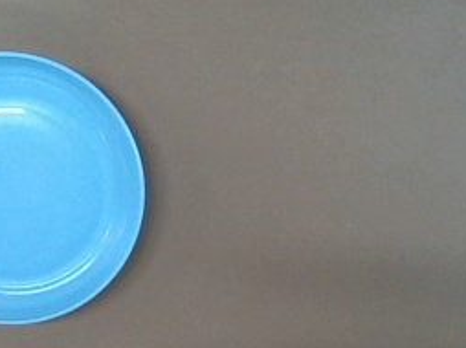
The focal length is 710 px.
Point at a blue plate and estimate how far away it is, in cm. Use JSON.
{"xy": [8, 180], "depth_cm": 53.2}
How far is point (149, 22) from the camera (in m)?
0.512
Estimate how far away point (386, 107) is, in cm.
52.1
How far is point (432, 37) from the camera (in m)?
0.510
